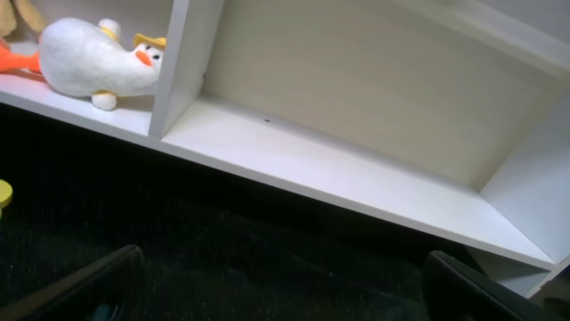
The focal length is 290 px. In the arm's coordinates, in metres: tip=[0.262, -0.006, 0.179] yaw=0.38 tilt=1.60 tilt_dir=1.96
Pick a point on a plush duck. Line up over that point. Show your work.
Plush duck: pixel (85, 65)
Where the gripper would land: below the image
Error right in the image ≈ -0.202 m
Error up in the image ≈ 0.226 m
Image right, in the arm's axes = (cos(yaw), sin(yaw)) = (cos(0.38), sin(0.38)) = (0.929, 0.371)
Image up, in the arm's axes = (-sin(yaw), cos(yaw)) = (-0.371, 0.929)
Move = error right × image right + error up × image up = -0.202 × (0.929, 0.371) + 0.226 × (-0.371, 0.929) = (-0.272, 0.135) m
New position = tip + move = (0.262, -0.006) + (-0.272, 0.135) = (-0.010, 0.129) m
Distance to move = √((-0.272)² + 0.135²) = 0.304 m
Lined up before the move (within 0.02 m)? 0.304 ≥ 0.02, so no
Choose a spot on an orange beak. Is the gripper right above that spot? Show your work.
Orange beak: pixel (141, 54)
Where the gripper would land: below the image
Error right in the image ≈ -0.159 m
Error up in the image ≈ 0.249 m
Image right, in the arm's axes = (cos(yaw), sin(yaw)) = (cos(0.38), sin(0.38)) = (0.929, 0.371)
Image up, in the arm's axes = (-sin(yaw), cos(yaw)) = (-0.371, 0.929)
Move = error right × image right + error up × image up = -0.159 × (0.929, 0.371) + 0.249 × (-0.371, 0.929) = (-0.240, 0.172) m
New position = tip + move = (0.262, -0.006) + (-0.240, 0.172) = (0.022, 0.166) m
Distance to move = √((-0.240)² + 0.172²) = 0.295 m
Lined up (within 0.02 m)? 0.295 ≥ 0.02, so no
